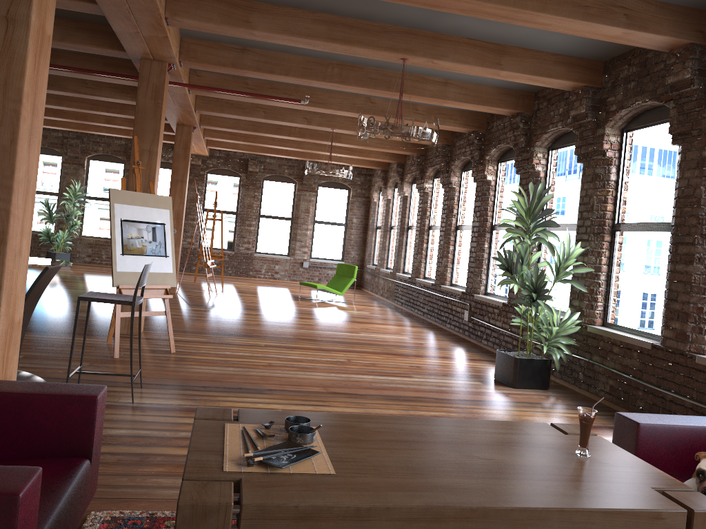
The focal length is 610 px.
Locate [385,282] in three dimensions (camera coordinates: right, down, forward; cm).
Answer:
(76, 107, 1421)

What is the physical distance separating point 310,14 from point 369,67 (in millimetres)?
1720

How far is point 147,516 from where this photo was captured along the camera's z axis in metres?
2.64

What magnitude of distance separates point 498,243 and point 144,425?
240 inches

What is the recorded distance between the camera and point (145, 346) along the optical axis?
6296mm

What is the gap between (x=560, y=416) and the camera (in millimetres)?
5147

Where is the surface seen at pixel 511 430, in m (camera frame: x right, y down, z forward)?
(0.69, 0.84, 2.64)

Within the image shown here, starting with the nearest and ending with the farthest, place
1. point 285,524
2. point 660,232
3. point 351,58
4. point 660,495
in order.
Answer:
point 285,524 → point 660,495 → point 660,232 → point 351,58

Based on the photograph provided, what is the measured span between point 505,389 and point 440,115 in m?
4.48

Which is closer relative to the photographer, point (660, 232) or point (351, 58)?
point (660, 232)

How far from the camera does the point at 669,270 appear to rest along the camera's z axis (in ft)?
16.7

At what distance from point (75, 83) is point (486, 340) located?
726 centimetres

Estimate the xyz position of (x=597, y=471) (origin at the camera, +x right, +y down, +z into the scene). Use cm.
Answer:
(89, 86, 223)

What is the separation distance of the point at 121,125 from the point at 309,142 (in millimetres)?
3823

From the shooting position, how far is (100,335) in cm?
663

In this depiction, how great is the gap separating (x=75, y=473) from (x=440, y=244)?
29.4 ft

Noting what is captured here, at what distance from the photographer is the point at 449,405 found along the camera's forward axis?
5.14 metres

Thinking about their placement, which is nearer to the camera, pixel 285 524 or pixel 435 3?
pixel 285 524

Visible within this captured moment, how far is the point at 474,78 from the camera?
289 inches

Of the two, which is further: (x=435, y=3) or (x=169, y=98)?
(x=169, y=98)

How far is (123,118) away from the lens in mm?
12317

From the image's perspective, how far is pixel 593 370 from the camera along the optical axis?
5987 mm

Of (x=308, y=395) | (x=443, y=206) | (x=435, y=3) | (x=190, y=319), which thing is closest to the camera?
(x=435, y=3)
